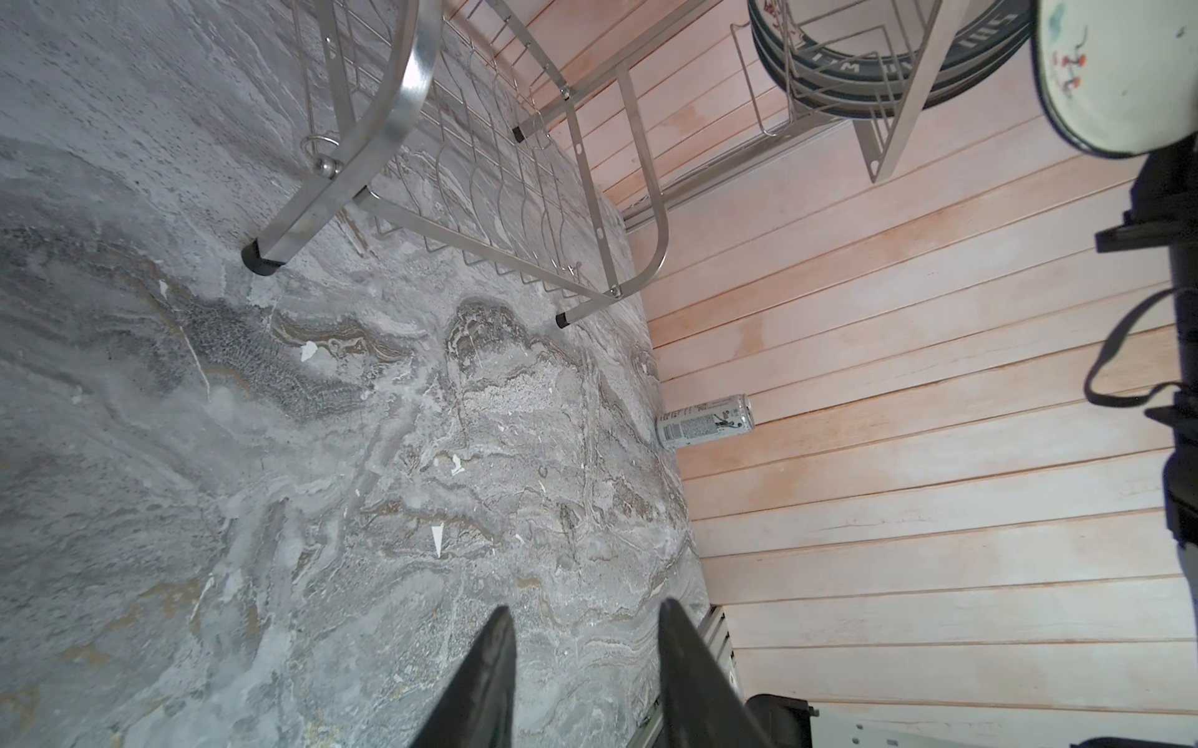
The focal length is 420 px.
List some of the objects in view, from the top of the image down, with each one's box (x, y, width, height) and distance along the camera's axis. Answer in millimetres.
- metal dish rack: [242, 0, 427, 327], 379 mm
- metal dish rack: [623, 0, 346, 231], 820 mm
- silver can: [656, 395, 98, 54], 634 mm

